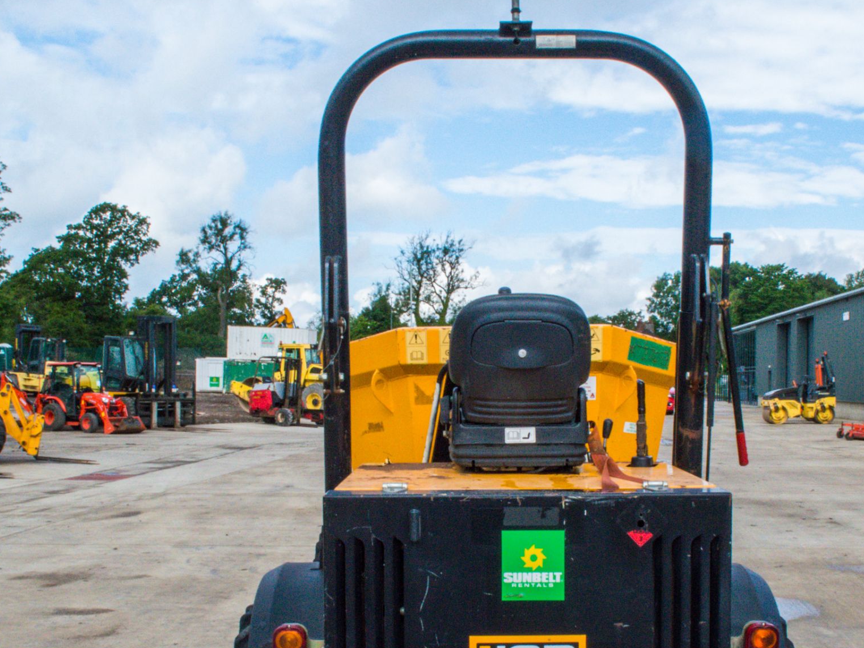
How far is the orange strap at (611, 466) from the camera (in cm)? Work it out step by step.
Edge pixels: (589, 428), (641, 486)
Actual size ≈ 24.2 cm
Size in pixels = sqrt((641 - 589)^2 + (486 - 428)^2) = 78 px
Focal length ≈ 1040 px
Distance from the camera = focal length * actual size / size in pixels = 1040 * 24.2 / 78 = 322.7 cm
